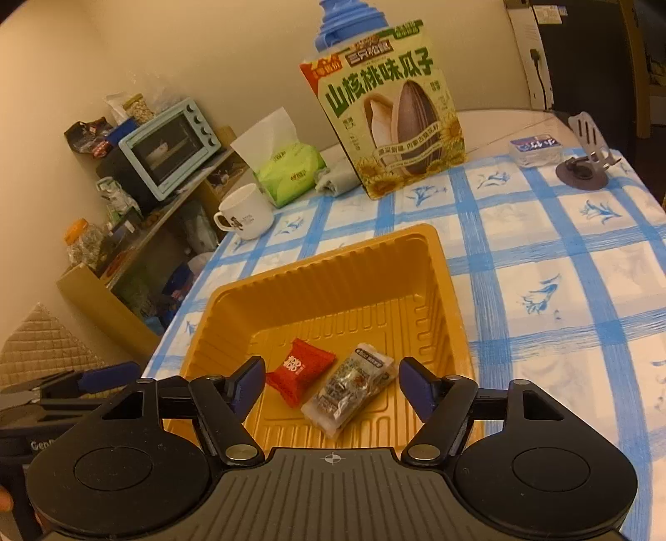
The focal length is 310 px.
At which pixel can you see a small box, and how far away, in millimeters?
(535, 148), 363 millimeters

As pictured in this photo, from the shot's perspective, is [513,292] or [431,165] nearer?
[513,292]

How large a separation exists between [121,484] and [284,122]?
65.0 centimetres

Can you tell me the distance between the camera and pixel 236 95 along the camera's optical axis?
1.090 metres

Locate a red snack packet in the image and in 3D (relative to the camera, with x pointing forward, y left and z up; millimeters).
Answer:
[299, 368], at (284, 31, -76)

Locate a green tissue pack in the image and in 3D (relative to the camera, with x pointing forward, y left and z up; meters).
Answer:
[287,171], at (0.595, 0.092, 0.236)

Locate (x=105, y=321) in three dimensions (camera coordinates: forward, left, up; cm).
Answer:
(87.9, 79.5, -11.6)

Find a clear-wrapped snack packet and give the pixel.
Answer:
(350, 387)

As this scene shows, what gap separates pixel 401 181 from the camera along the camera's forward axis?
1.556ft

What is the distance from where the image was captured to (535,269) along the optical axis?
27.3 cm

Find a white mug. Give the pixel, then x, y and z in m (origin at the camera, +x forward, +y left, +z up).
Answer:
[245, 212], at (0.534, 0.156, 0.135)

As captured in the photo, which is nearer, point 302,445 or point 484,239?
point 302,445

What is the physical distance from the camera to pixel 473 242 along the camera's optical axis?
0.337m

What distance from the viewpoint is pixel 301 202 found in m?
0.605

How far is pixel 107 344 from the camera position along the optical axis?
0.995 meters

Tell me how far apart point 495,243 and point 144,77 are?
157.8 cm

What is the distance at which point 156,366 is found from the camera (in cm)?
43.9

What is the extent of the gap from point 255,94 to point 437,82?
3.234 ft

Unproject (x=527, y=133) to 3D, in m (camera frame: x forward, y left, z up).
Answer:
(0.454, -0.371, 0.295)

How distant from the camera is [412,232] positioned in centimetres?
28.7

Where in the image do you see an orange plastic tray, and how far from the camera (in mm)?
(316,275), 330 mm

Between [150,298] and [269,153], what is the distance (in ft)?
3.008

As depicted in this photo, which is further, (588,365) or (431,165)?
(431,165)
